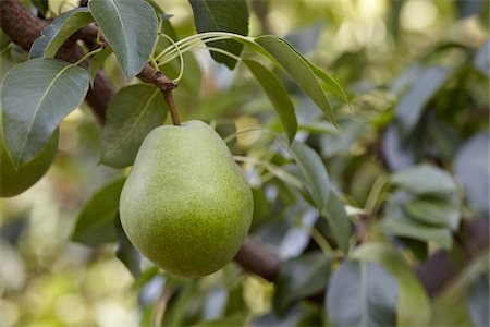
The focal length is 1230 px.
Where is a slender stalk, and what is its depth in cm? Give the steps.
Pixel: (203, 39)
Endpoints: (156, 57), (253, 38)
Size in pixels = sqrt((253 - 156)**2 + (57 - 38)**2) = 99 px
Physical size ~ 5.9 cm
Distance from the camera = focal length * physical size / size in pixels = 1230 * 5.9 / 99 = 73.3 cm
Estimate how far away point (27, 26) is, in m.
0.728
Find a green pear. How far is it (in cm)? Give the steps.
Pixel: (186, 201)
Endpoints: (176, 126), (195, 276)
Size in pixels = sqrt((195 - 176)**2 + (276 - 126)**2) = 151 px
Physical size ~ 8.2 cm
Distance from the camera = focal length * physical size / size in pixels = 1230 * 8.2 / 151 = 66.8 cm
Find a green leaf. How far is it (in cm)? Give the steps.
Pixel: (297, 71)
Endpoints: (266, 35), (334, 123)
Size in pixels = sqrt((334 - 266)**2 + (123 - 35)**2) = 111 px
Physical size ~ 6.2 cm
Distance from the camera = focal length * physical size / size in pixels = 1230 * 6.2 / 111 = 68.7 cm
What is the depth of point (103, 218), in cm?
89.6
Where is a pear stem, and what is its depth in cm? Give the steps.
Pixel: (168, 95)
Endpoints: (159, 71), (179, 125)
Size in pixels = sqrt((179 - 159)**2 + (125 - 71)**2) = 58 px
Physical size ~ 3.2 cm
Distance from the camera = focal length * physical size / size in pixels = 1230 * 3.2 / 58 = 67.9 cm
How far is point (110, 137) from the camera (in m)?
0.761
